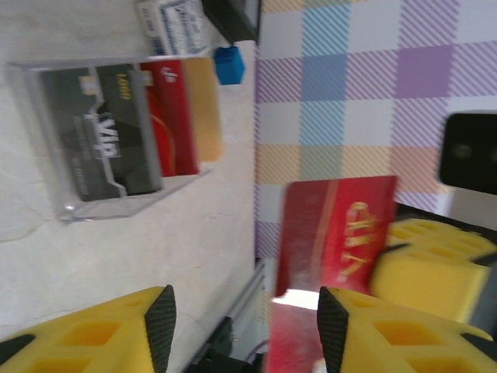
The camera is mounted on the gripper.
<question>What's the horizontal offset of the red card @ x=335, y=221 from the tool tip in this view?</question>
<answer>2.9 cm right or so.</answer>
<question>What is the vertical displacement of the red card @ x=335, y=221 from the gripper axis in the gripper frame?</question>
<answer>1.9 cm up relative to the gripper axis.</answer>
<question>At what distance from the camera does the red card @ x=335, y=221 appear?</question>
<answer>Its depth is about 9.9 cm.</answer>
